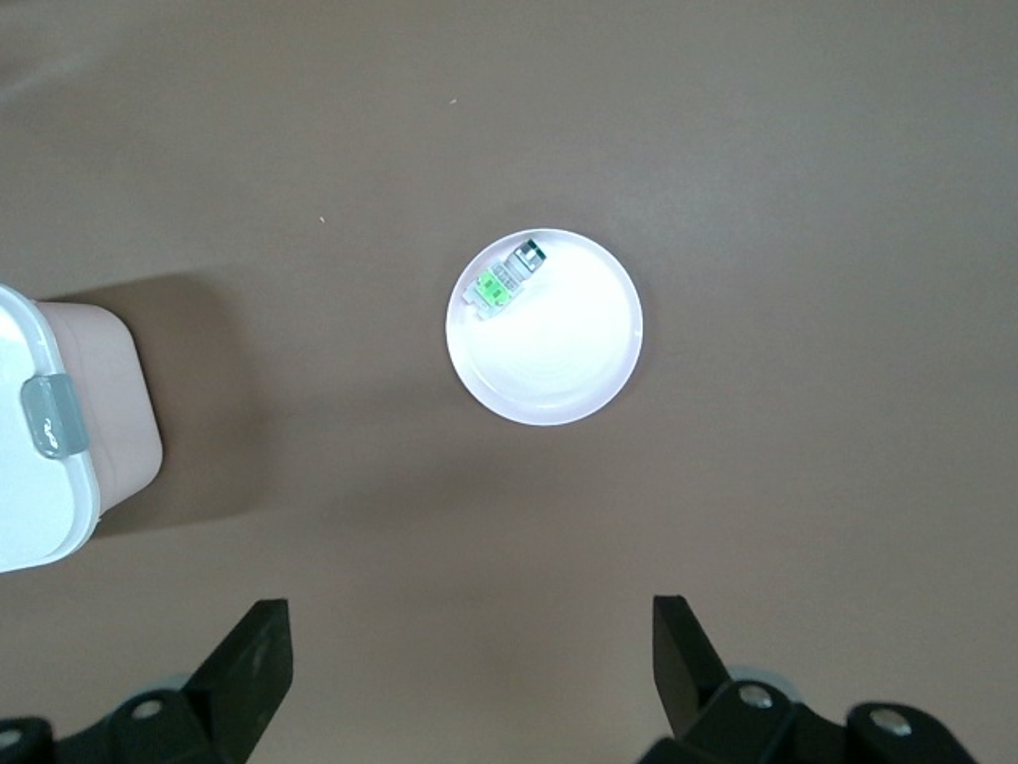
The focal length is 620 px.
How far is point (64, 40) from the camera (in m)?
0.59
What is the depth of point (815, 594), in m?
0.62
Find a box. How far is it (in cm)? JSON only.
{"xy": [48, 479], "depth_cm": 49.1}
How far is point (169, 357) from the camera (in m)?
0.63
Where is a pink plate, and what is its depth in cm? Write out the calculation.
Position in the image: (557, 358)
Endpoints: (446, 327), (643, 327)
Apparent size = 643 - 446 = 197 px
Real size: about 18.6 cm
Depth = focal length * real size / apparent size = 620 * 18.6 / 197 = 58.5 cm
